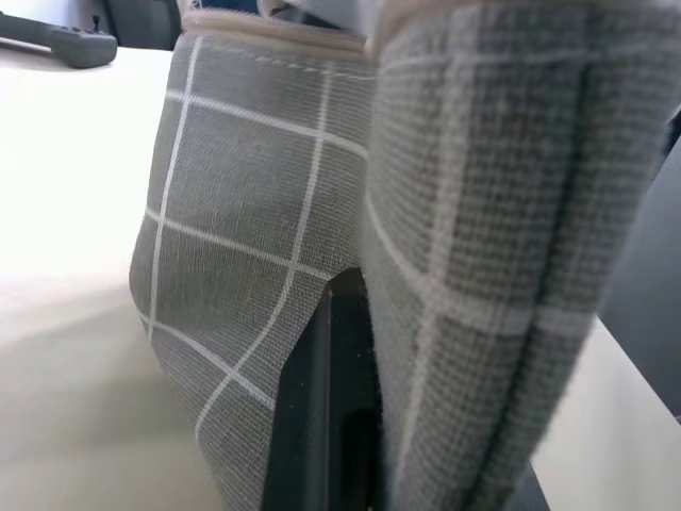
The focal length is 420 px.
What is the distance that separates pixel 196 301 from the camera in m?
0.112

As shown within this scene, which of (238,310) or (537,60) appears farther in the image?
(238,310)

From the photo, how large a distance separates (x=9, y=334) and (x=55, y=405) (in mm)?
34

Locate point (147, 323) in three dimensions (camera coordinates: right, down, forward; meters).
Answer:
(-0.058, 0.020, 0.125)

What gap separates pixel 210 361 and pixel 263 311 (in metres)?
0.019

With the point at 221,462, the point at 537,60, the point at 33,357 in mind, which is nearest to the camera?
the point at 537,60

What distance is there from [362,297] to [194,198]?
60 mm

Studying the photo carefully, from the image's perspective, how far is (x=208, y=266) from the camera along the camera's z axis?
0.356 ft

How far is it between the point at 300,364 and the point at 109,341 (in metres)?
0.090

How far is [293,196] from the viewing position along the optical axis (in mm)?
98

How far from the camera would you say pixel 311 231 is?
96 mm

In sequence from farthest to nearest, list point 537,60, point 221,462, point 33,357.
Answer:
point 33,357, point 221,462, point 537,60

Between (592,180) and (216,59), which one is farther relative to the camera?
(216,59)

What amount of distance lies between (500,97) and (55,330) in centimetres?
14.4

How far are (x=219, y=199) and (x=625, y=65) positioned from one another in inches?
3.43

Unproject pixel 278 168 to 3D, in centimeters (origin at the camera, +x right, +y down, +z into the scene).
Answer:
(-1.5, -2.1, 9.9)

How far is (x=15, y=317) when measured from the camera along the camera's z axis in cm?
13.4

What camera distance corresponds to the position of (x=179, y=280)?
114 mm

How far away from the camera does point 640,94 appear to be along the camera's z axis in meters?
0.041

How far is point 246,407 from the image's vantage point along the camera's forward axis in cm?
9.1

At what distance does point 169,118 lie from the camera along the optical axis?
0.114m

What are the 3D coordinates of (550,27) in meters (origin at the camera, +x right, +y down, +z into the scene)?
(0.021, -0.023, 0.041)

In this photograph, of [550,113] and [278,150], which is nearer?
[550,113]
